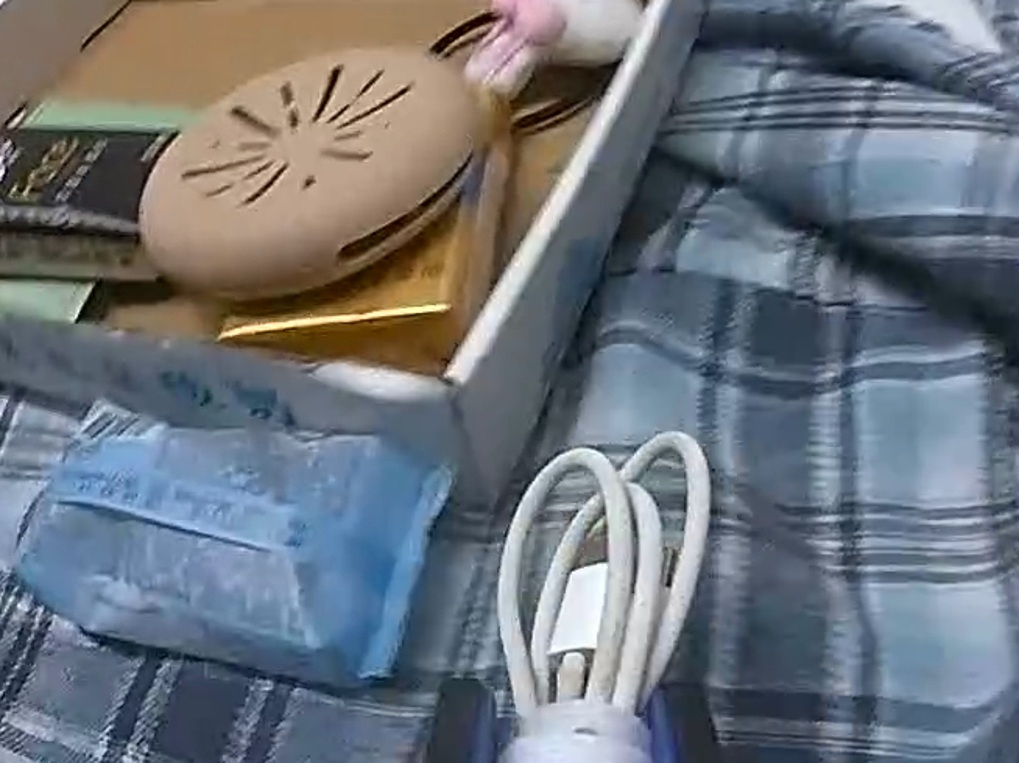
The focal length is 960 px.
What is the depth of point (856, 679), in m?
0.151
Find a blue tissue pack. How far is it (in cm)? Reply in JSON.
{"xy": [268, 550], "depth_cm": 15.3}
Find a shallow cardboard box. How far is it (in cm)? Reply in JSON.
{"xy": [165, 8], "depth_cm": 31.9}
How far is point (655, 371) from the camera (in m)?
0.189
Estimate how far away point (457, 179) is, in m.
0.191
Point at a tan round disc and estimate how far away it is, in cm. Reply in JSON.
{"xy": [338, 156], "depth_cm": 19.2}
